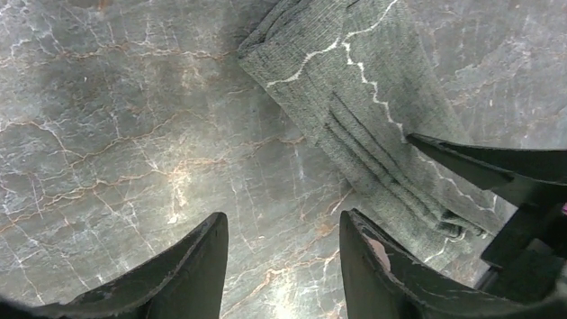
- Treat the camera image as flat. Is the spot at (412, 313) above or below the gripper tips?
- below
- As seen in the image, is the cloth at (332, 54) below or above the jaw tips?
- above
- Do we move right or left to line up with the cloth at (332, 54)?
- right
